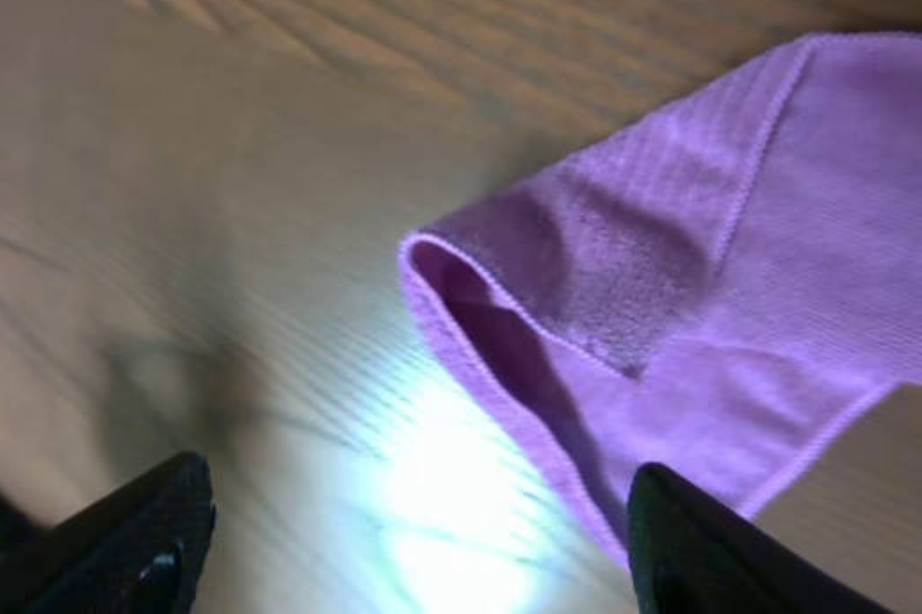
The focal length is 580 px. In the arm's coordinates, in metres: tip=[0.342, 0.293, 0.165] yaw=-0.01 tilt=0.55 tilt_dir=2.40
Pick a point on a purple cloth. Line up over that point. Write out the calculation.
Purple cloth: pixel (686, 299)
Going straight down, the gripper lands at: (585, 346)
Gap right in the image ≈ 0.040 m
Gap up in the image ≈ 0.023 m
Image right, in the arm's axes = (cos(yaw), sin(yaw)) = (cos(-0.01), sin(-0.01)) = (1.000, -0.010)
Image up, in the arm's axes = (-sin(yaw), cos(yaw)) = (0.010, 1.000)
Move = gap right × image right + gap up × image up = 0.040 × (1.000, -0.010) + 0.023 × (0.010, 1.000) = (0.040, 0.023) m
New position = tip + move = (0.342, 0.293) + (0.040, 0.023) = (0.382, 0.316) m
Distance to move = √(0.040² + 0.023²) = 0.046 m
Lined up before the move (within 0.02 m)? 0.046 ≥ 0.02, so no
